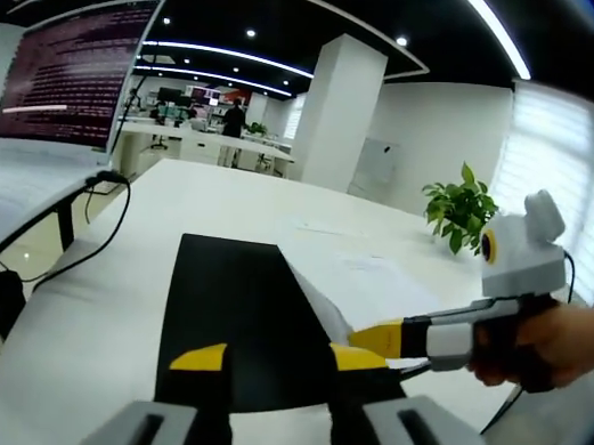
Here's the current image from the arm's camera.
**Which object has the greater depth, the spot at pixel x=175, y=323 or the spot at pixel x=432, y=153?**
the spot at pixel x=432, y=153

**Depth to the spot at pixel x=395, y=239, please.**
0.796 meters

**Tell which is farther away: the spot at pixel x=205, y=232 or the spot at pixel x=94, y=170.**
the spot at pixel x=205, y=232

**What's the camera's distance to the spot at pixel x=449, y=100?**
2.480 meters

